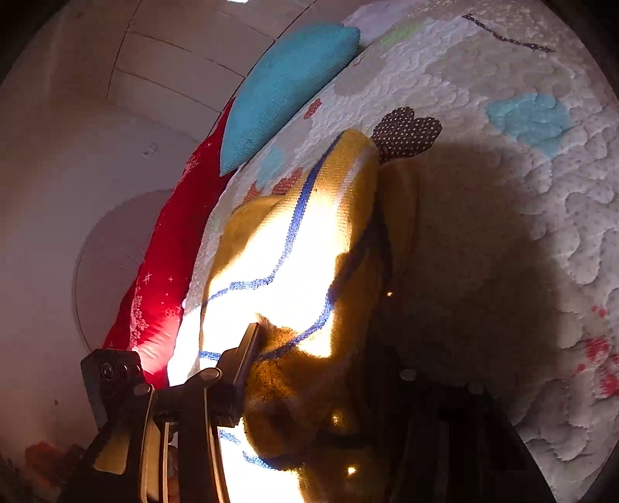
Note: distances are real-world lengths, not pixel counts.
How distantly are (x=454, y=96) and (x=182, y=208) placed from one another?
74.4 centimetres

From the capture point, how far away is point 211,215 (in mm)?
668

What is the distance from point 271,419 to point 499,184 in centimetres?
15.4

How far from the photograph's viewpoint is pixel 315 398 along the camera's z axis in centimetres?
8.9

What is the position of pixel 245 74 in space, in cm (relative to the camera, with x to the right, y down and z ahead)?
(-49.3, -157.7, 143.6)

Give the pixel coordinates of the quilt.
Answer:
(522,213)

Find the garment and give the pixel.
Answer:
[309, 252]

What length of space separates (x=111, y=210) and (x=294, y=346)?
1852 mm

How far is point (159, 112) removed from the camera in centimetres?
163.4

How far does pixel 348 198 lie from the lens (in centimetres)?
10.1

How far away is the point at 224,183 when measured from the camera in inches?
29.75

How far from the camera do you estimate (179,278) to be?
61.7 cm

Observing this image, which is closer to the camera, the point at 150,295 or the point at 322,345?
the point at 322,345

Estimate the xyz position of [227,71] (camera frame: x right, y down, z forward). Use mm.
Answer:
(-644, -1606, 1387)

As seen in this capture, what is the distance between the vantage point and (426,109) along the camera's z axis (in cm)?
13.4

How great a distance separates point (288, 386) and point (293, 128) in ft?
1.240

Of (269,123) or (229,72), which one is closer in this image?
(269,123)

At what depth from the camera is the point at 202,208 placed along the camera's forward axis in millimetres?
693

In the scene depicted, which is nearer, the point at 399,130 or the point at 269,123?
the point at 399,130

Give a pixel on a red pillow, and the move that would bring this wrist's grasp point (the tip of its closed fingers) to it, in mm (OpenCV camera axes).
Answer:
(162,279), offset (-403, 0, 454)
